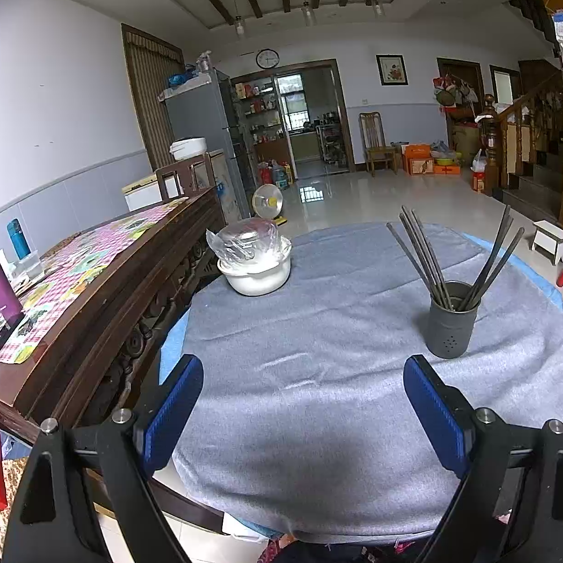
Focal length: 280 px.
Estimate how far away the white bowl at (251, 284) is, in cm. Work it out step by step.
True size: about 14.3 cm
Edge pixels: (227, 279), (289, 271)
Apparent size = sqrt((289 - 227)^2 + (279 - 271)^2) = 63 px
Distance from the camera = focal length * true size / apparent size = 280 * 14.3 / 63 = 63.6 cm
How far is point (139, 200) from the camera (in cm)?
158.0
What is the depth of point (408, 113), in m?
3.754
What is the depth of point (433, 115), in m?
3.740
